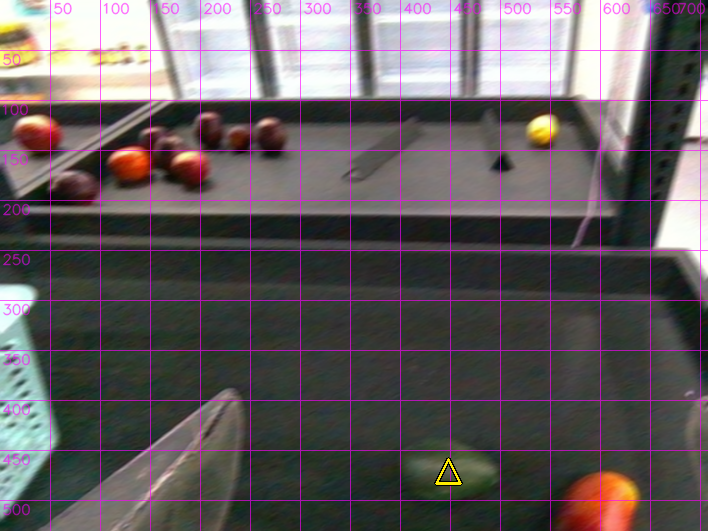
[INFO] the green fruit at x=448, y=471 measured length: 94 mm.
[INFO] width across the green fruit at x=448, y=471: 58 mm.
